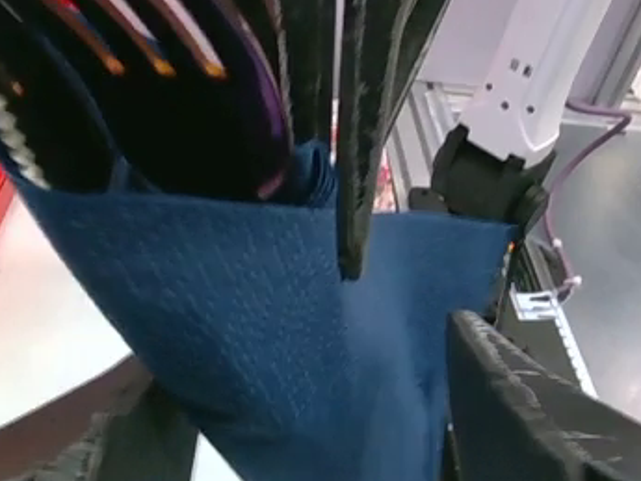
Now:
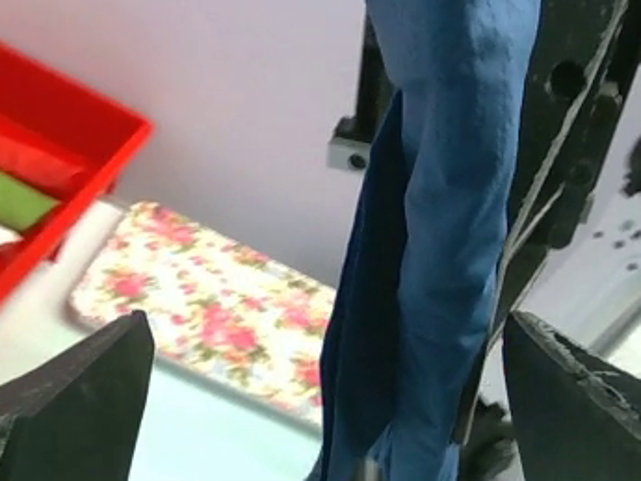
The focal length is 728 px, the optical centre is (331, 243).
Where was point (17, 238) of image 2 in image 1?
out of view
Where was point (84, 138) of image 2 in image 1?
hidden
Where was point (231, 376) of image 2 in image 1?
hidden
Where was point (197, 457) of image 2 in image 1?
hidden
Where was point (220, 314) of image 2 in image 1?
hidden
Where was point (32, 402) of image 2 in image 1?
on the gripper
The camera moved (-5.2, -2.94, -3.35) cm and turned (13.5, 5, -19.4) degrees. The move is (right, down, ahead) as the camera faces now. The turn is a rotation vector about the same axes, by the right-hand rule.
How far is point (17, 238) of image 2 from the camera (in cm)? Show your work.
Same point in image 1: out of view, so can't triangulate
Depth by eye ≈ 64.6 cm
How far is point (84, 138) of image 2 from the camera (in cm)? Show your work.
Same point in image 1: hidden, so can't triangulate
Depth by eye ≈ 82.0 cm
